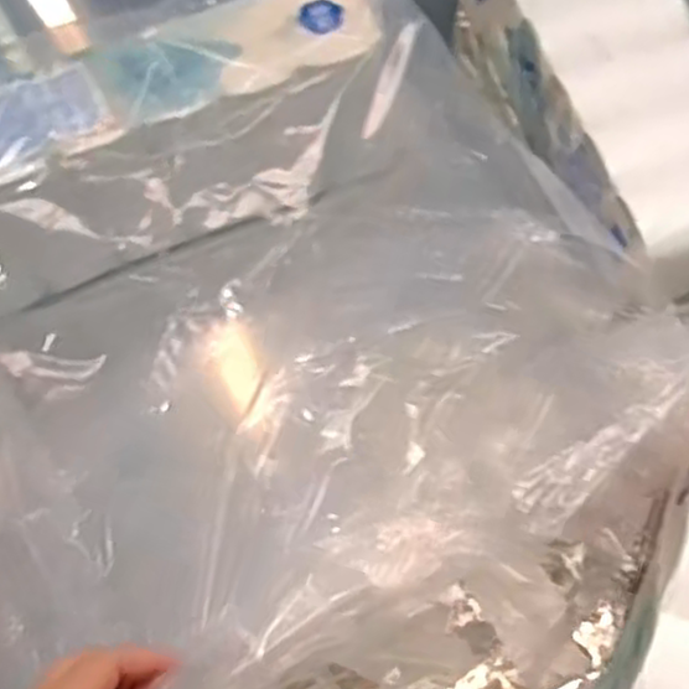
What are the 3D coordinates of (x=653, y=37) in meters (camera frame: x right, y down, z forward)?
(0.244, -0.233, 0.737)

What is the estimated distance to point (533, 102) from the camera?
2.561ft

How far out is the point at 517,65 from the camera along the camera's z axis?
795 mm

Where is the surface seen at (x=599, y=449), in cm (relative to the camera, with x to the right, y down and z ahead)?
(14.9, 6.3, 51.1)

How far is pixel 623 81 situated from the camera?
0.719 m

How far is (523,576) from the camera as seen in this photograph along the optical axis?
606mm

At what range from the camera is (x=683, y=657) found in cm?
48.9

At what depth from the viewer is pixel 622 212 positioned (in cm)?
66.9

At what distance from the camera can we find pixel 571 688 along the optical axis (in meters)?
0.566

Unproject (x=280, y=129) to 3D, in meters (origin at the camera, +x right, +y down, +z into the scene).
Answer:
(-0.044, -0.149, 0.686)

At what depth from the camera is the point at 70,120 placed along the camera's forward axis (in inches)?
26.93

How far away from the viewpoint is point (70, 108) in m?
0.687
